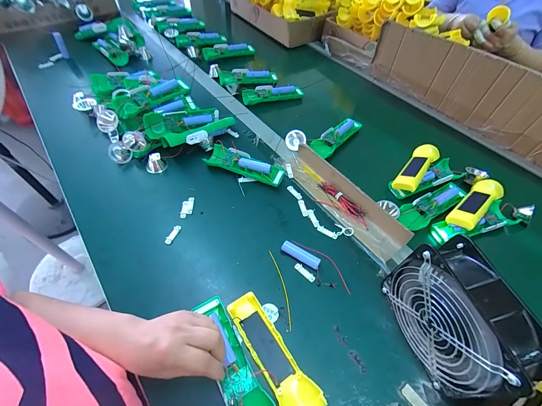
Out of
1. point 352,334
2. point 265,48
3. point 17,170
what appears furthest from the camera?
point 17,170

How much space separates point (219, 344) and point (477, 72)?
0.796 m

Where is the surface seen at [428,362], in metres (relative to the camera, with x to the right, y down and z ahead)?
(0.197, 0.200, 0.330)

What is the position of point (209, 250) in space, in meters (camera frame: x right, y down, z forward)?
(-0.105, 0.081, 0.452)

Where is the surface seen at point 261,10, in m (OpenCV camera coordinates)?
(-0.035, -0.721, 0.983)

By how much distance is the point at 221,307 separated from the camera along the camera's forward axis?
38.1cm

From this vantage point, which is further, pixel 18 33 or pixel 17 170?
pixel 17 170

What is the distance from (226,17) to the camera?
4.368 feet

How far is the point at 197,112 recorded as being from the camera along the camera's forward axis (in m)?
0.610

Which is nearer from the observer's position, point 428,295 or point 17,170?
point 428,295

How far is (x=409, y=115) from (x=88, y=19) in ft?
3.845

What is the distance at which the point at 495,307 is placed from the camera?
0.843ft

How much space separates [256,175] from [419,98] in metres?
0.572

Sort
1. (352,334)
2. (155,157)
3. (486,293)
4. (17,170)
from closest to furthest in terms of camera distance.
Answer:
(486,293) → (352,334) → (155,157) → (17,170)

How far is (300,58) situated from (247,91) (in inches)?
14.98

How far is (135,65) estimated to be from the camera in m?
0.761

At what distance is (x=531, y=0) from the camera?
0.905m

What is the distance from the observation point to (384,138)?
900 millimetres

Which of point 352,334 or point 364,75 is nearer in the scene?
point 352,334

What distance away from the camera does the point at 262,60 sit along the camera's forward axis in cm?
93.2

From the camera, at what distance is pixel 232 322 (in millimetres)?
363

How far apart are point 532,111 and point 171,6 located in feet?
4.474

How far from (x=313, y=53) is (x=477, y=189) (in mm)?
714
